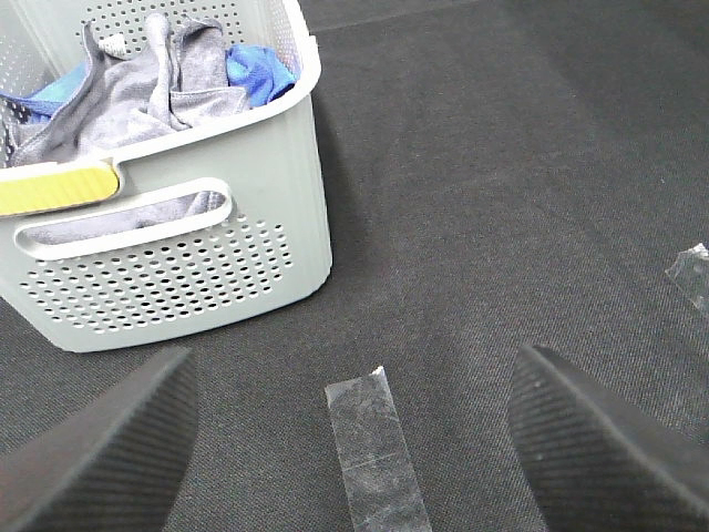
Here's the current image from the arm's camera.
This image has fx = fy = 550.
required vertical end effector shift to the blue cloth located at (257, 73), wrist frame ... 4 centimeters up.
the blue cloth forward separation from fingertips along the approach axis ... 42 centimeters.
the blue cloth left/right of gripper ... Left.
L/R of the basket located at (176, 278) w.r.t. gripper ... Left.
